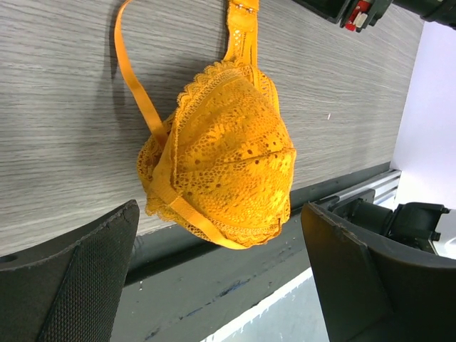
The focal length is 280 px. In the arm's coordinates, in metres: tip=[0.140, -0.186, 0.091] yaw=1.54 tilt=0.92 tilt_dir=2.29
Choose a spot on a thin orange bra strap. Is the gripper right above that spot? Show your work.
Thin orange bra strap: pixel (243, 11)
Spot straight below the gripper: (222, 206)
Gap right in the picture ≈ 0.093 m
Gap up in the picture ≈ 0.120 m
Picture right, in the arm's axes = (cos(yaw), sin(yaw)) = (cos(1.54), sin(1.54)) = (0.031, 1.000)
Picture up, in the arm's axes = (-sin(yaw), cos(yaw)) = (-1.000, 0.031)
Move = gap right · picture right + gap up · picture up = 0.093 · (0.031, 1.000) + 0.120 · (-1.000, 0.031) = (-0.117, 0.097) m
Goal = tip + move = (0.140, -0.186) + (-0.117, 0.097) = (0.023, -0.089) m
Length of the move = √((-0.117)² + 0.097²) = 0.152 m
Lined up (within 0.02 m)? 0.152 ≥ 0.02, so no
